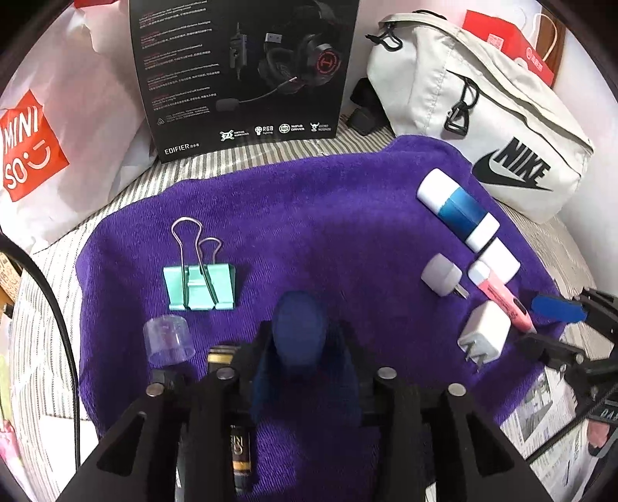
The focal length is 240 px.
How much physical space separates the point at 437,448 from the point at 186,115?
0.292 m

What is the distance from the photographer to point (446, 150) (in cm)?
19.0

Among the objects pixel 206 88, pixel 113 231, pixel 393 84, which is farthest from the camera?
pixel 393 84

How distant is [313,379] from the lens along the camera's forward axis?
0.115 m

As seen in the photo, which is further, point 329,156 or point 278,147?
point 278,147

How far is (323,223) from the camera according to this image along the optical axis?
171mm

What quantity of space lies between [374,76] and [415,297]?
10.64 inches

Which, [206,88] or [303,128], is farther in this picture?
[303,128]

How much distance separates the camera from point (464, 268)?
160 millimetres

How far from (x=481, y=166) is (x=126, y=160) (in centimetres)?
38.1

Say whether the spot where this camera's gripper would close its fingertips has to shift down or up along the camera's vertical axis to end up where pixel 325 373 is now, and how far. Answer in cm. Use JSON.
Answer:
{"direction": "down", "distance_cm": 2.1}

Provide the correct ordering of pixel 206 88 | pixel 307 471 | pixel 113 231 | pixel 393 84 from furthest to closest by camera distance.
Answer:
1. pixel 393 84
2. pixel 206 88
3. pixel 113 231
4. pixel 307 471

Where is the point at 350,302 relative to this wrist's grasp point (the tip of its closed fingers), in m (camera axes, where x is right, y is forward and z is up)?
(0.027, 0.009, 0.014)

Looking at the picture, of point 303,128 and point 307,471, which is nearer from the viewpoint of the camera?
point 307,471

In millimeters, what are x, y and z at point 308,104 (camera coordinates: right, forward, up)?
(3, 209, 175)

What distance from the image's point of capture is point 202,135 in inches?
8.01

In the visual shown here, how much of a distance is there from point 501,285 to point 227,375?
19.2 centimetres

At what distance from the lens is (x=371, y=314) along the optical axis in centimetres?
13.7

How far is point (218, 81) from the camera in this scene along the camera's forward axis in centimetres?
15.9

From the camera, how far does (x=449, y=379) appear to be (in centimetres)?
11.6

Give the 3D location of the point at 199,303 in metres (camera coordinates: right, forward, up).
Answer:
(-0.061, 0.126, -0.020)

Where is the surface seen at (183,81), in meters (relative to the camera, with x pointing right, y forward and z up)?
(-0.112, 0.145, 0.172)

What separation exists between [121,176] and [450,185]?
31.2 cm

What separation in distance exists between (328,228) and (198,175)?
143mm

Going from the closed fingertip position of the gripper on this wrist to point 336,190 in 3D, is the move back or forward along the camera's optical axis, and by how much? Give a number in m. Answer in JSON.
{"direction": "forward", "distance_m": 0.047}

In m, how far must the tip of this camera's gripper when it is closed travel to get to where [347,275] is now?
0.045

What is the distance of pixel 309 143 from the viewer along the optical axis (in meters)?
0.247
